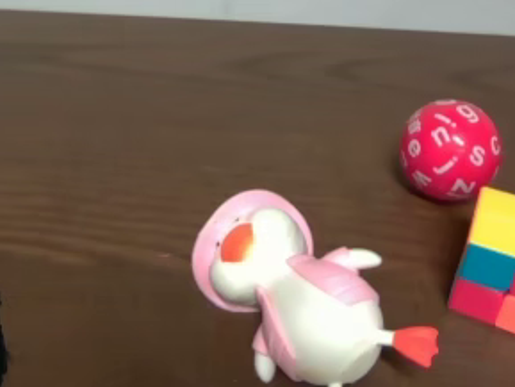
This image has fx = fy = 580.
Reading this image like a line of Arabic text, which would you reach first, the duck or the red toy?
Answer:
The red toy.
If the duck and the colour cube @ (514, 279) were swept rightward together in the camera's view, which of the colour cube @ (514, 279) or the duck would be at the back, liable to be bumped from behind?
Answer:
The duck.
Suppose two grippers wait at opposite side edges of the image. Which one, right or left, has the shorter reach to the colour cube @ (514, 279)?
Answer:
Right.
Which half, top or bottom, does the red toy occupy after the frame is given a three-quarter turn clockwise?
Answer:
Top.
